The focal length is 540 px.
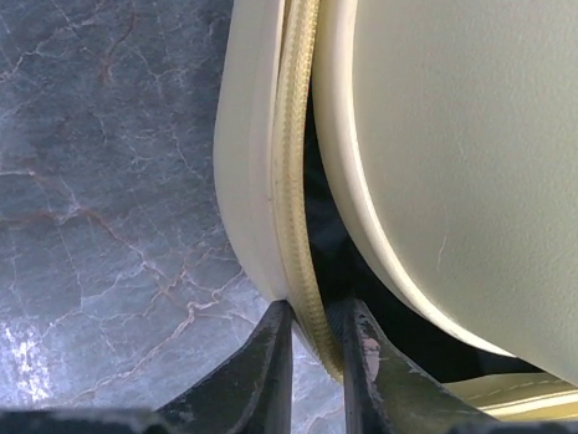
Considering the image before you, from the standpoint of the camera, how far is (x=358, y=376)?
0.301 ft

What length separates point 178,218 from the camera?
0.237 metres

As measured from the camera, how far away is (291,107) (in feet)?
0.388

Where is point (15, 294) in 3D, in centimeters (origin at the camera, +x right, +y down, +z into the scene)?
(-10.7, 3.0, 21.5)

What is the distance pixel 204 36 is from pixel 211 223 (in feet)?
0.259

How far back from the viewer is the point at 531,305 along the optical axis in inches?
4.60

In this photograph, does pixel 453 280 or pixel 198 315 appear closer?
pixel 453 280

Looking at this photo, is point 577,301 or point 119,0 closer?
point 577,301

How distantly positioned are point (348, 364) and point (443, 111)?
0.057m

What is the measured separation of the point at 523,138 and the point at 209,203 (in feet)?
0.520

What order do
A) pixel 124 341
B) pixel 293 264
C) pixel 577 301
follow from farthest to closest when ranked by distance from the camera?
pixel 124 341
pixel 293 264
pixel 577 301

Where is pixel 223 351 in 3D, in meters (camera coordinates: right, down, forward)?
(-0.031, 0.064, 0.254)

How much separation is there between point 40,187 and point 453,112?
0.165 metres

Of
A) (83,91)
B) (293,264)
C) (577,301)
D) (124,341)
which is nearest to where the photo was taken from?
(577,301)

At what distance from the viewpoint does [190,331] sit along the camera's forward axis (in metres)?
0.246

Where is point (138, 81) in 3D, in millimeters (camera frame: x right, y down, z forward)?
(-60, -54, 223)

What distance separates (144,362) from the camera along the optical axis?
0.240 meters

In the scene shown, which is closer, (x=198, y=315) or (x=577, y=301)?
(x=577, y=301)

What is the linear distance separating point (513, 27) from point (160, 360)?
0.655 ft

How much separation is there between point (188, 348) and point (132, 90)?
4.53 inches

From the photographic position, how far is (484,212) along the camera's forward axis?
11.5 cm

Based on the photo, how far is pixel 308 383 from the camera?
0.905ft

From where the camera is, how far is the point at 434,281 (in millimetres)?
130
